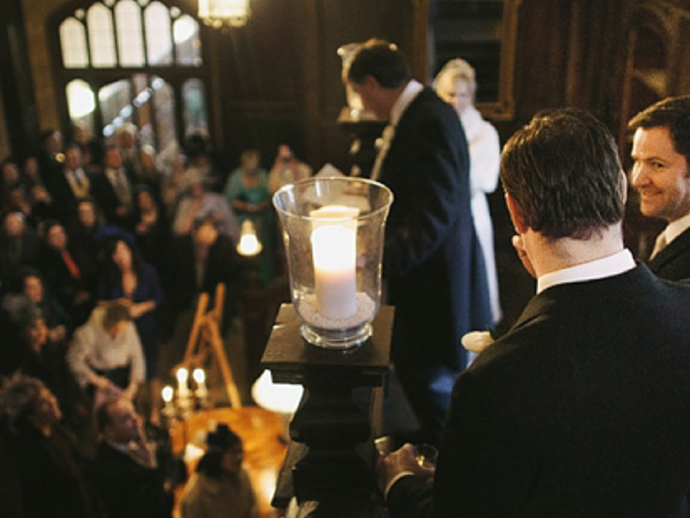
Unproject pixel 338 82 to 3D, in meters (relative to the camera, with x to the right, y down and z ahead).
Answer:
(-0.06, -1.59, 7.96)

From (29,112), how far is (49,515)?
594cm

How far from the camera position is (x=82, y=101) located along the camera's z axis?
33.1 ft

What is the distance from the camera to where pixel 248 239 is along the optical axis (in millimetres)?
5517

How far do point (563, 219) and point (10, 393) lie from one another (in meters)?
3.36

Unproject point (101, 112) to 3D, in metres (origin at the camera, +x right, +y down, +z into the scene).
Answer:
(-2.54, -1.52, 9.15)

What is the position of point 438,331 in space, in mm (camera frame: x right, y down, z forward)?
(286, 223, 2702)

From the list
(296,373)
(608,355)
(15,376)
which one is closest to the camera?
(608,355)

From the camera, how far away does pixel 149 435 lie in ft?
15.0

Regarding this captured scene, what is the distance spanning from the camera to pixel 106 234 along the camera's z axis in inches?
221

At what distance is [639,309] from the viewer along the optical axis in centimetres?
119

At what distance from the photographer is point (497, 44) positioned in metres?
7.41

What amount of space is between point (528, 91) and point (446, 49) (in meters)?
0.82

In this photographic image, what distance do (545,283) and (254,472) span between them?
3.93 metres

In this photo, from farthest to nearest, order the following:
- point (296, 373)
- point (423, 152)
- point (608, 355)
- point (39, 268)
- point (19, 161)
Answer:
point (19, 161) → point (39, 268) → point (423, 152) → point (296, 373) → point (608, 355)

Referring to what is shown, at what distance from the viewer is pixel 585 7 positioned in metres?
6.80

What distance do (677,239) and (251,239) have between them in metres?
3.91

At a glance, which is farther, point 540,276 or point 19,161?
point 19,161

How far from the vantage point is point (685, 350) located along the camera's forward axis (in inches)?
47.8

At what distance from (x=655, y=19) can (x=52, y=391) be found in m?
3.71

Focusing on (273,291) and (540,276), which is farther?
(273,291)

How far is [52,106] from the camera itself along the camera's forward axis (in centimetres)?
888
